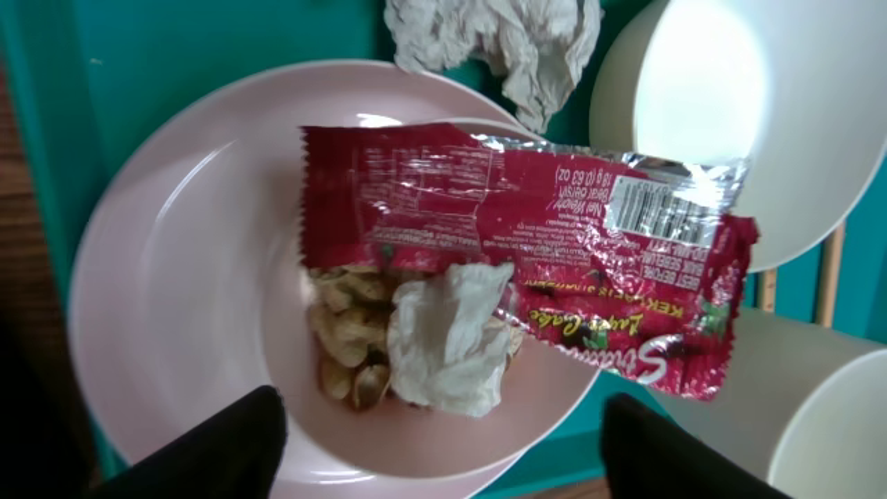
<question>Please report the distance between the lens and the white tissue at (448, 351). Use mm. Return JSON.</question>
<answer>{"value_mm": 124}</answer>
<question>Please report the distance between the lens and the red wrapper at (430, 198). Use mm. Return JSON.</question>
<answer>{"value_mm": 116}</answer>
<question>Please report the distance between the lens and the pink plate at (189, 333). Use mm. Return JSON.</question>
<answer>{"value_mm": 159}</answer>
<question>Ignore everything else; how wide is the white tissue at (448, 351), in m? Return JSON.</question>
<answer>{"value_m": 0.037}</answer>
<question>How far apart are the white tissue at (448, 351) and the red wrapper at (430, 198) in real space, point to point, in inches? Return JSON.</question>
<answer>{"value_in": 1.7}</answer>
